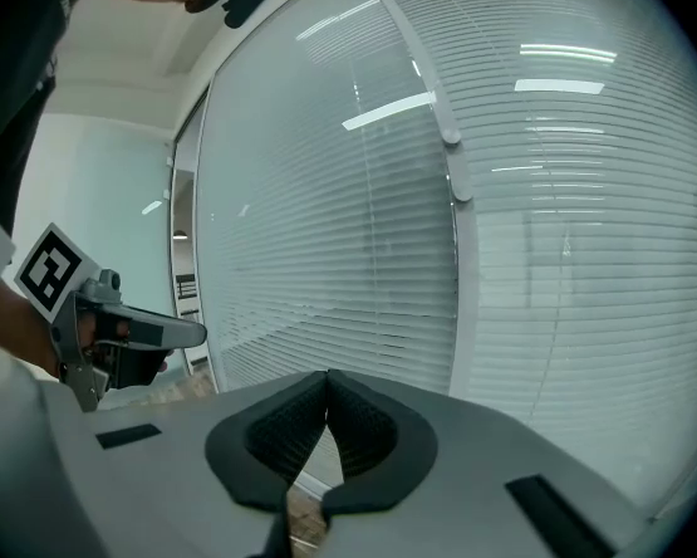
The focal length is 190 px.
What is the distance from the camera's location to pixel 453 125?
268mm

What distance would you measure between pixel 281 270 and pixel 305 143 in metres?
0.355

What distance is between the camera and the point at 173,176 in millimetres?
1283

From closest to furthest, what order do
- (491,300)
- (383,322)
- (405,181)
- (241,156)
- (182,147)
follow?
1. (491,300)
2. (405,181)
3. (383,322)
4. (241,156)
5. (182,147)

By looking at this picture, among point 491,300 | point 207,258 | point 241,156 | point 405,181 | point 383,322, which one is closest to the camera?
point 491,300

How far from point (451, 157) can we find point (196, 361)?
2.344m

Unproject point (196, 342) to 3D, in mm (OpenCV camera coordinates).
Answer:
(-152, 65, 151)

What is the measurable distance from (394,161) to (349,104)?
0.204 meters

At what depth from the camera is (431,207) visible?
1.041 ft

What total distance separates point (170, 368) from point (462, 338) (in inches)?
90.21

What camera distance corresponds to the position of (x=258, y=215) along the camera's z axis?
0.544 metres

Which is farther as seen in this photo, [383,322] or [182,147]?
[182,147]

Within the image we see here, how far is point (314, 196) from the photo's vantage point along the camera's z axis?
17.08 inches

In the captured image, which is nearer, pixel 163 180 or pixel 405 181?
pixel 405 181

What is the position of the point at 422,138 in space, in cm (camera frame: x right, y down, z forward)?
(14.5, -26.4, 30.2)

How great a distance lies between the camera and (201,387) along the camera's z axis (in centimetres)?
127.8

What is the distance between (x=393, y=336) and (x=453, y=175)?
32.4 cm

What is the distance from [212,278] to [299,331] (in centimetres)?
56.6

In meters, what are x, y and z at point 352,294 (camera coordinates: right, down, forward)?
(0.008, 0.035, 0.416)

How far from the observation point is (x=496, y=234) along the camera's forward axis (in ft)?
0.887

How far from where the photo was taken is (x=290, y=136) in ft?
1.473

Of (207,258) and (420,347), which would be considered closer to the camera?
(420,347)

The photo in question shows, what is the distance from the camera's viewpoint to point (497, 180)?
0.837ft
